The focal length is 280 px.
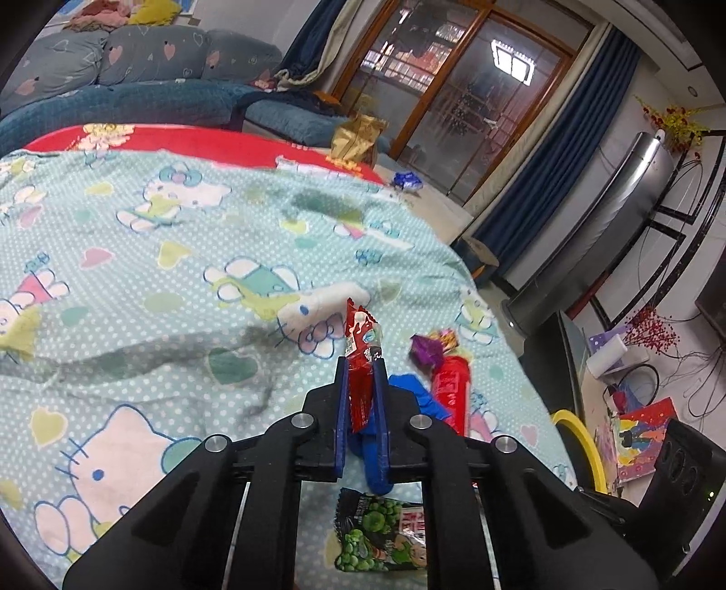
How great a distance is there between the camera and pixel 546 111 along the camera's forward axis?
1.271 meters

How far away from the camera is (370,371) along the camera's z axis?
122 mm

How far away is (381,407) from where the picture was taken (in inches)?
3.45

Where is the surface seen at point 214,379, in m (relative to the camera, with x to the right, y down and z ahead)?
(-0.080, 0.044, 0.133)

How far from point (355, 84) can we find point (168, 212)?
2.745 meters

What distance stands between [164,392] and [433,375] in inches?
7.63

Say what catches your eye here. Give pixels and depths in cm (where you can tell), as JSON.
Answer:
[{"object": "yellow-rimmed bin", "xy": [578, 439], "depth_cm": 38.8}, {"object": "red snack wrapper", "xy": [361, 359], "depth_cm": 12.7}, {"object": "sofa", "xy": [136, 82]}]

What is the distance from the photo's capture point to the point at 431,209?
1.163 metres

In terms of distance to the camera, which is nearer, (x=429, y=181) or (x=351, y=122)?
(x=351, y=122)

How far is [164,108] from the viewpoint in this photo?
3.329ft

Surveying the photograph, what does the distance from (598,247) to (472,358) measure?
5.732 ft

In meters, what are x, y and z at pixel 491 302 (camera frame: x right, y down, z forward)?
(0.920, 0.030, 1.818)

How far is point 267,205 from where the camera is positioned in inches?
10.64

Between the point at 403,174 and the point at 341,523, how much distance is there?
1.338 meters

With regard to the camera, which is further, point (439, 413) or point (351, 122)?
point (351, 122)

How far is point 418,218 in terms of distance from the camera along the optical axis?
452 mm

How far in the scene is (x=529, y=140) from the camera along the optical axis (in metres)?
1.439
